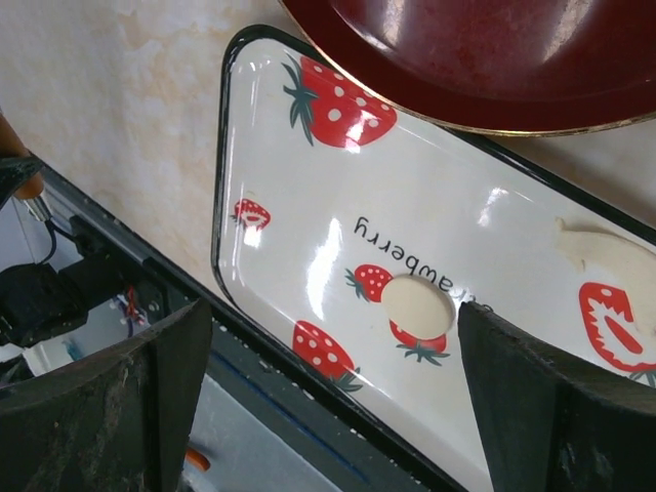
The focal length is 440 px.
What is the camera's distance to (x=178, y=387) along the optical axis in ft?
0.387

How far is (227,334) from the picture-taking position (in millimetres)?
512

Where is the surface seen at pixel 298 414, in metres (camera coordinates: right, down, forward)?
(-0.032, 0.188, 0.493)

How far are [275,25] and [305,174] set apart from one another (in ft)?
0.320

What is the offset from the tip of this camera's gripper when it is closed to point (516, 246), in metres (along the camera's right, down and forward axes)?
(0.103, -0.021, 0.095)

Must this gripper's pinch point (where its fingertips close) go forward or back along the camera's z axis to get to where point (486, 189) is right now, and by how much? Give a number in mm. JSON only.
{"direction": "forward", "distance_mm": 91}

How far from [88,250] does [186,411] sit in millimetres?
575

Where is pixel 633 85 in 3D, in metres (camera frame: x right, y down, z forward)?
(0.128, -0.067, 0.178)

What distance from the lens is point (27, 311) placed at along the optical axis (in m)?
0.498

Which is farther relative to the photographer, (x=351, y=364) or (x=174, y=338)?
(x=351, y=364)

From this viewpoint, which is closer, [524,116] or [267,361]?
[524,116]

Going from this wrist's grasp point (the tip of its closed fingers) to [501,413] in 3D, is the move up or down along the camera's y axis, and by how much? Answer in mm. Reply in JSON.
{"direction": "down", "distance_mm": 20}

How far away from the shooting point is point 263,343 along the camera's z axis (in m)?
0.493

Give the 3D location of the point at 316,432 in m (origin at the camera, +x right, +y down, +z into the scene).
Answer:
(-0.013, 0.205, 0.486)

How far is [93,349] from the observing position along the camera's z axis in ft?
2.801

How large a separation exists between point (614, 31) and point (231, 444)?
2.182ft

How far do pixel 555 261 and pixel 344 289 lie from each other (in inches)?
6.35

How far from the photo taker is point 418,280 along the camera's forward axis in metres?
0.298

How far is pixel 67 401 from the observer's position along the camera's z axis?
7.1 cm

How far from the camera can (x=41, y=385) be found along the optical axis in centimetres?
8.1

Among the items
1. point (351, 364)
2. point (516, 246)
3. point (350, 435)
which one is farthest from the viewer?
point (350, 435)

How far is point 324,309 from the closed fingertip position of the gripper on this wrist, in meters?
0.230

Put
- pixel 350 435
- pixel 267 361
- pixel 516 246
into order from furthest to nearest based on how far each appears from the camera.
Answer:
pixel 267 361, pixel 350 435, pixel 516 246

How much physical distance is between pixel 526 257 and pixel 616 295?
4.8cm

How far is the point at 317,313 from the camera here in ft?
1.261

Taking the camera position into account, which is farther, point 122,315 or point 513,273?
point 122,315

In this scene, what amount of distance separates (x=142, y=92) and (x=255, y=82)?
0.501 feet
